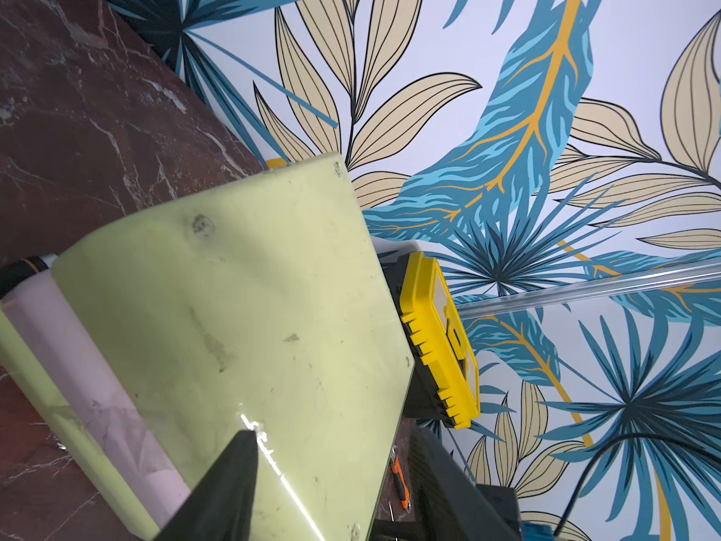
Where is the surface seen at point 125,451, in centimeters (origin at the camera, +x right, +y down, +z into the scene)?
(-12.9, 9.3, 15.4)

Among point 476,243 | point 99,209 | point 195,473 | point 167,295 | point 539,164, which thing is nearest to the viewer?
point 167,295

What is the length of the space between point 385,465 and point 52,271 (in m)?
0.210

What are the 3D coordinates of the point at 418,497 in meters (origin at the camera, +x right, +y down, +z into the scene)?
(0.016, 0.060, 0.088)

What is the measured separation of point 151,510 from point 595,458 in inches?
32.26

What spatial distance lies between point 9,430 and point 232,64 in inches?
16.56

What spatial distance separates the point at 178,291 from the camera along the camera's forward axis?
0.107 metres

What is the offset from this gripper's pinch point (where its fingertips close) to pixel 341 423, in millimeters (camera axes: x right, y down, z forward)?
(-2, 31, 78)

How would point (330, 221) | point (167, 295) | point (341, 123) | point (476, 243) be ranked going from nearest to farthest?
point (167, 295), point (330, 221), point (341, 123), point (476, 243)

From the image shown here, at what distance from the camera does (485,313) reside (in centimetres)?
93.1

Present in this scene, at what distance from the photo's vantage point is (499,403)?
817 mm

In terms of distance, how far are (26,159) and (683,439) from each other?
1070 mm

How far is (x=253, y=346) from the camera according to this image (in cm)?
12.7

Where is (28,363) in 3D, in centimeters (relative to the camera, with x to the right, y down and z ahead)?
(-20.8, 5.4, 17.0)

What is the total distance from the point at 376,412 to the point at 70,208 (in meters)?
0.317

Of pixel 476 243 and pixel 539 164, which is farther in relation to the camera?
pixel 476 243

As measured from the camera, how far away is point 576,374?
0.771 m

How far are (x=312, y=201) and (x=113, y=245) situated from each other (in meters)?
0.110

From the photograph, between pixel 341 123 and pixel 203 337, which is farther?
pixel 341 123

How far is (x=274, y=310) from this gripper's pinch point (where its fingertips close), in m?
0.064

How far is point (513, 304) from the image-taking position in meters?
0.901

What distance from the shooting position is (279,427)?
0.133 metres

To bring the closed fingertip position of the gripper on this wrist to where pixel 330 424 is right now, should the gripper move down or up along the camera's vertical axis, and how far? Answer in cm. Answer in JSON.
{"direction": "down", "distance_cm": 2.8}

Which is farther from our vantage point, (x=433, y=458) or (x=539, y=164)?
(x=539, y=164)

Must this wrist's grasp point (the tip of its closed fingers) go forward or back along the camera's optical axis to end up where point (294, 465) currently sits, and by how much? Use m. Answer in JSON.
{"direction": "forward", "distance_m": 0.042}

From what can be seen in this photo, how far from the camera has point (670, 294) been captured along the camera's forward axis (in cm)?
76.1

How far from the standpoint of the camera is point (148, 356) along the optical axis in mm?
110
